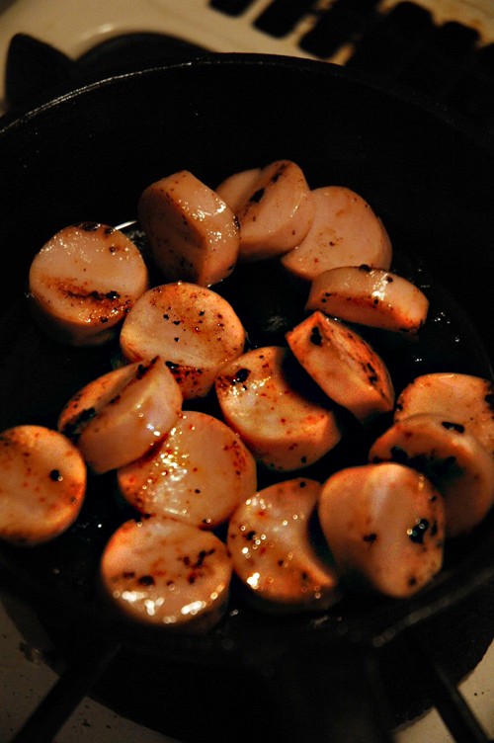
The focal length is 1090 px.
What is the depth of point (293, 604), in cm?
35.6
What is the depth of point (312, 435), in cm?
38.0
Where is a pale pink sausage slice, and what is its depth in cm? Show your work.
Pixel: (192, 473)
Endpoints: (122, 493), (252, 456)
Size in the image = √((252 - 122)² + (493 - 456)²) = 135 px
True size ≈ 4.6 cm
Depth = focal length · true size / size in the image = 1090 · 4.6 / 135 = 37.1 cm
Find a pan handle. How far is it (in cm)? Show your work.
Pixel: (331, 697)
Endpoints: (272, 684), (388, 709)
Size in the image = √((388 - 272)² + (709 - 684)²) = 119 px
True size ≈ 3.1 cm
Depth = focal length · true size / size in the image = 1090 · 3.1 / 119 = 28.4 cm
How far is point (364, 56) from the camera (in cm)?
49.7
